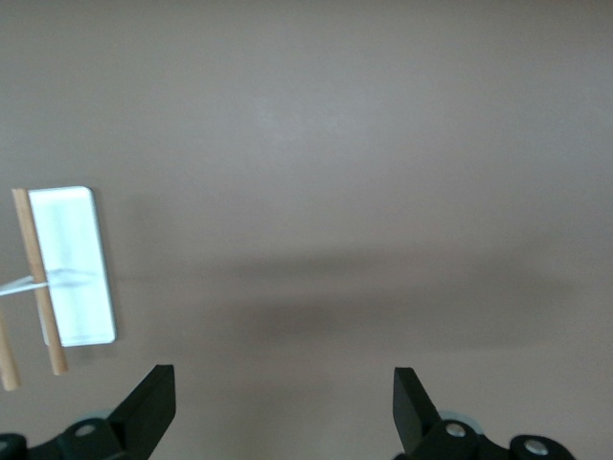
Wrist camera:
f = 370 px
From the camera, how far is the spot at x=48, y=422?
593mm

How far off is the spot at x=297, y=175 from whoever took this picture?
537mm

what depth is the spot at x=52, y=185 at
536mm

